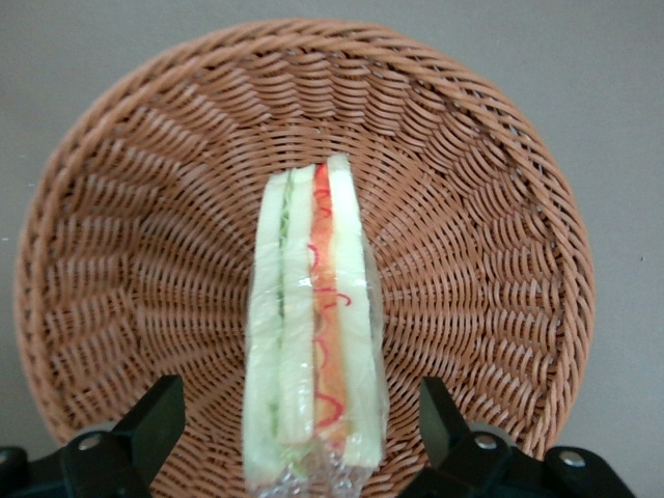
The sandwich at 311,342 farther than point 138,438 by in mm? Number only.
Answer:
35
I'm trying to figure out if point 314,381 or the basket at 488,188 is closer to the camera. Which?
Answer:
point 314,381
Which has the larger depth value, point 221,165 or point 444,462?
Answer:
point 221,165
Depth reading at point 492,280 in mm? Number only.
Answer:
241
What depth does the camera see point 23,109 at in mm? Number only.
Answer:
240
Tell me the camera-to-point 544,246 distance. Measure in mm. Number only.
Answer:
206
